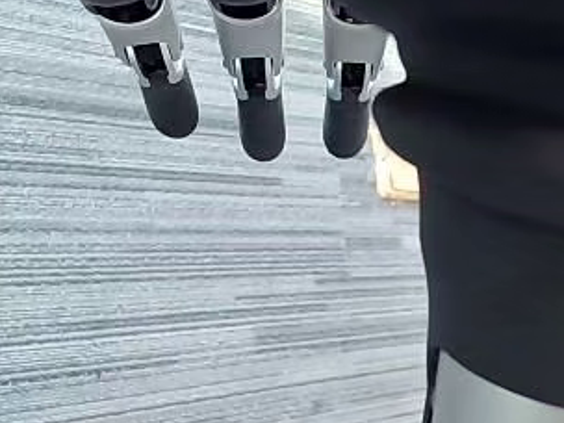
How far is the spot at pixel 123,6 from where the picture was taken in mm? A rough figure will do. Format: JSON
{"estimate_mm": 129}
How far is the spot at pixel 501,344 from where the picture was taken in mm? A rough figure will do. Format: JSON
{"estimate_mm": 61}
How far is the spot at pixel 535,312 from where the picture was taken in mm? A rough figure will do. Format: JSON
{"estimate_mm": 57}
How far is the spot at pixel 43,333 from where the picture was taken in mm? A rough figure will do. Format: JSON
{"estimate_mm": 594}
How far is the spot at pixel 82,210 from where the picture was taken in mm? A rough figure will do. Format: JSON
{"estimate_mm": 628}
